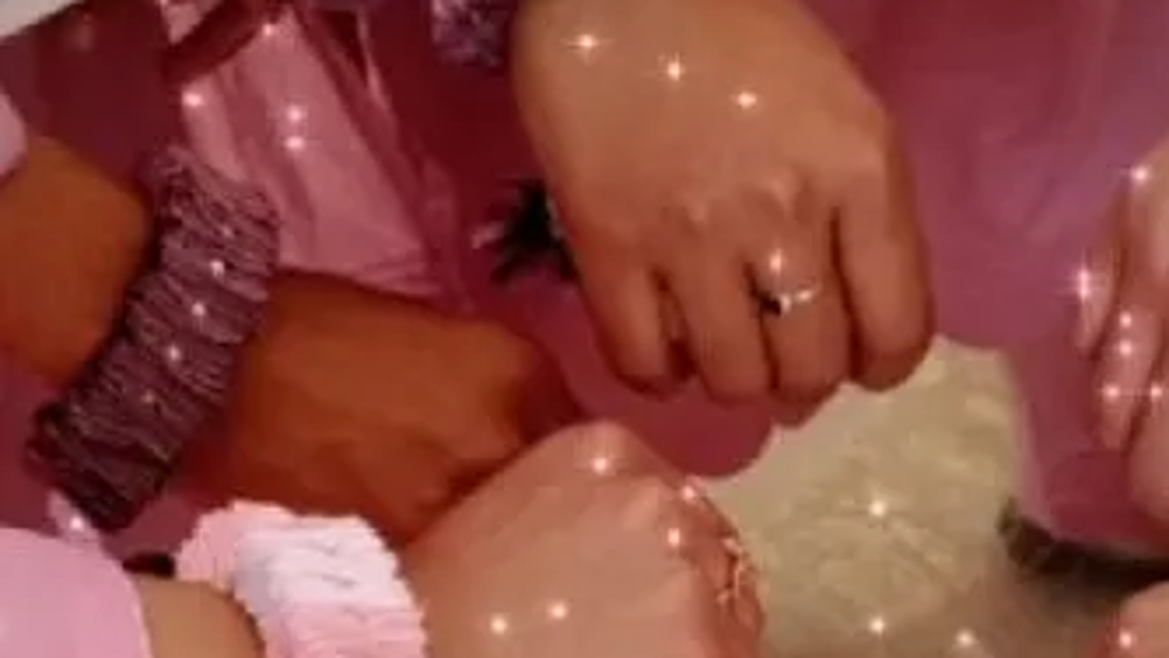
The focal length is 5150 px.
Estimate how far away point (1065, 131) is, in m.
1.40
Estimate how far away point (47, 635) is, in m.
1.05
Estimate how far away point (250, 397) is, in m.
1.19
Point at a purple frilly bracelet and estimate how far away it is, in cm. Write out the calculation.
Pixel: (162, 344)
Edges: (85, 516), (236, 183)
Size in pixels = sqrt((236 - 85)^2 + (516 - 183)^2) = 366 px
Real size ≈ 8.3 cm
Distance = focal length * real size / size in pixels = 5150 * 8.3 / 366 = 116.8 cm
